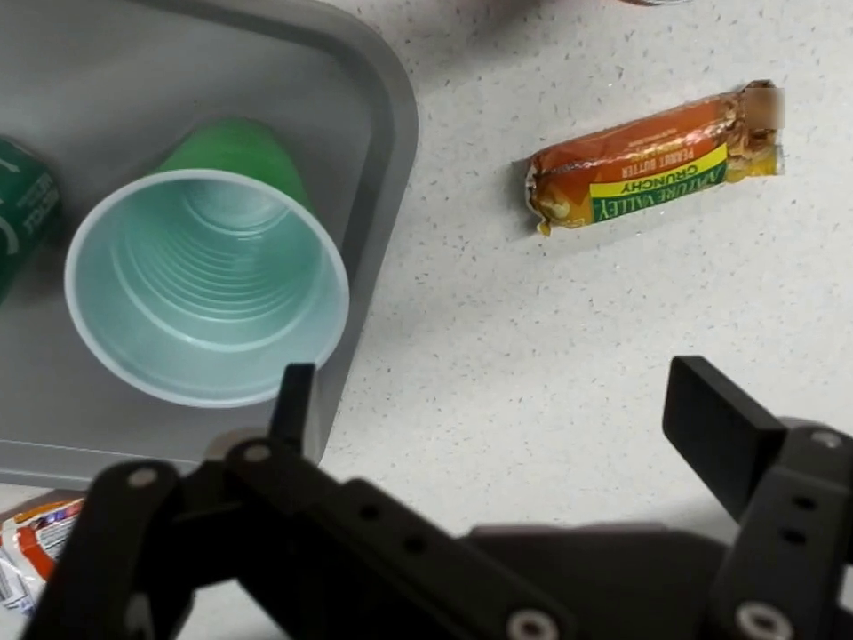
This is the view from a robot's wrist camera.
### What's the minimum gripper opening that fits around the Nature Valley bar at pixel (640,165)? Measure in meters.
0.043 meters

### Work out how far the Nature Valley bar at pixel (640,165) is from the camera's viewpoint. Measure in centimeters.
31.0 centimeters

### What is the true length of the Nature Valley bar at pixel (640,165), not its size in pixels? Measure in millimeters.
127 millimeters

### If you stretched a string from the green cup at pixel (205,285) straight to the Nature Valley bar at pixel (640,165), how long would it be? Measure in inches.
8.3 inches

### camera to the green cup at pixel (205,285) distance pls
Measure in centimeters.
28.3 centimeters

